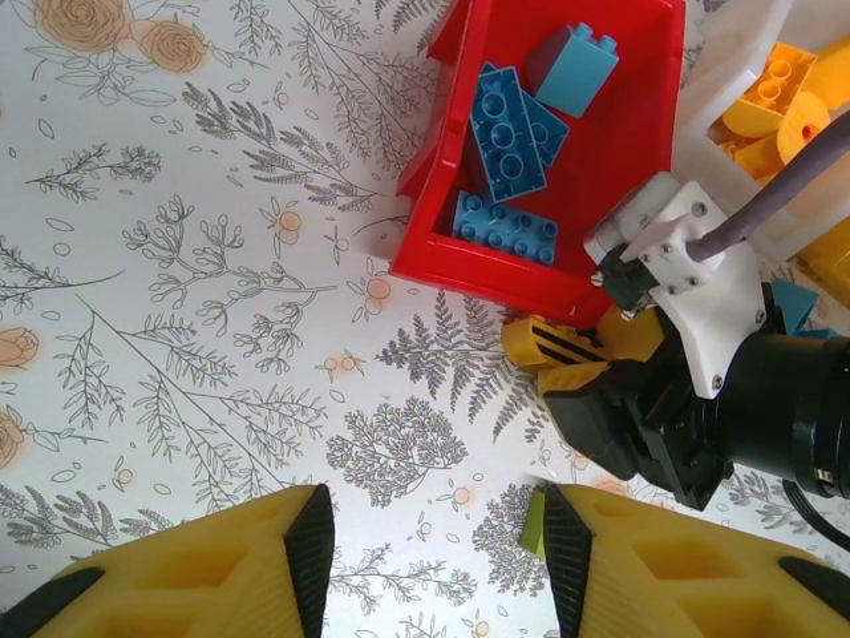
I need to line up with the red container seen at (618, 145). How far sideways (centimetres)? Right by 10.4 cm.
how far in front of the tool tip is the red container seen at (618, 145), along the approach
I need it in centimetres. 23.7 cm.
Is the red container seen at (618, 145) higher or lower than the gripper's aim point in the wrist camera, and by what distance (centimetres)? Up by 3.3 cm.
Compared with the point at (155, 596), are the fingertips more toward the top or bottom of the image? Top.
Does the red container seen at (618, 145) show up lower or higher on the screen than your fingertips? Higher.
